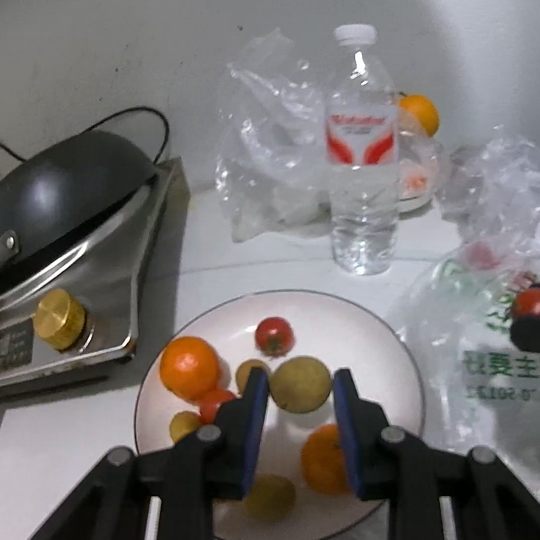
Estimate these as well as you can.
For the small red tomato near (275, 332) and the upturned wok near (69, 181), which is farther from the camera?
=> the upturned wok
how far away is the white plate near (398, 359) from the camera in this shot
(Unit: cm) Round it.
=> 18 centimeters
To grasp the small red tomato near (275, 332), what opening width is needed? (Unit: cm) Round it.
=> 3 centimeters
